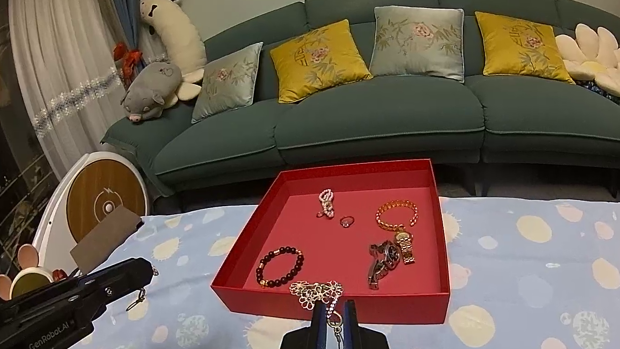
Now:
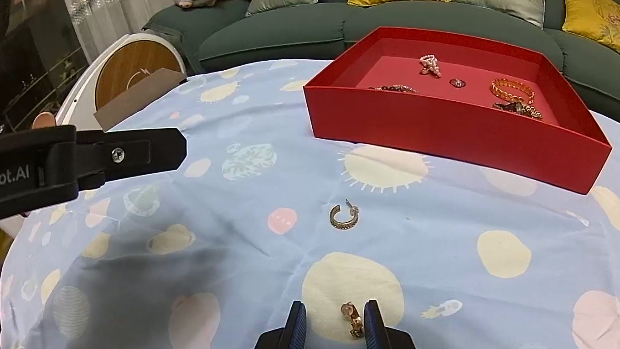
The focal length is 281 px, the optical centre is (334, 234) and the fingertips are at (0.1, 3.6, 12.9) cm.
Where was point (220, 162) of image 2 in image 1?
[174, 331]
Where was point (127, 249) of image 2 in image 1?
out of view
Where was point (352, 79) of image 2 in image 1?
[250, 257]
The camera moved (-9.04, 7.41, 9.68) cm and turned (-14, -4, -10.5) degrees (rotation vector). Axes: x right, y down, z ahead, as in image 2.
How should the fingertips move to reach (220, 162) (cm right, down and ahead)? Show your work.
Match in image 1: (174, 331)
Lens distortion: too large to triangulate
Depth ≈ 23.6 cm
Right of the camera ≈ -10.4 cm
Down from the camera ≈ -6.6 cm
Offset = (right, down, depth) − fingertips = (-10.4, -6.6, 23.6) − (0.1, 3.6, 12.9) = (-10.5, -10.2, 10.7) cm
Between the fingers? no
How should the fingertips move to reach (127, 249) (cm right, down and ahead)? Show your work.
Match in image 1: out of view, so can't triangulate
Depth ≈ 18.6 cm
Right of the camera ≈ -17.1 cm
Down from the camera ≈ 1.2 cm
Offset = (right, down, depth) − fingertips = (-17.1, 1.2, 18.6) − (0.1, 3.6, 12.9) = (-17.2, -2.4, 5.7) cm
Between the fingers? no
